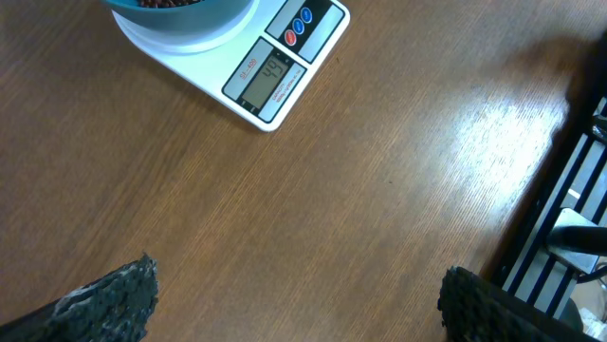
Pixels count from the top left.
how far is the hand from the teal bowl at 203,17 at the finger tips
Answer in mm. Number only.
225
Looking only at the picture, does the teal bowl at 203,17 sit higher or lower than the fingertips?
higher
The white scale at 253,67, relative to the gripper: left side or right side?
left
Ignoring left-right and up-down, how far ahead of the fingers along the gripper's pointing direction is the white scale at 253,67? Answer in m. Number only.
0.239
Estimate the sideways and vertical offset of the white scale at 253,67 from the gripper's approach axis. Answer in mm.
left 48, then up 31
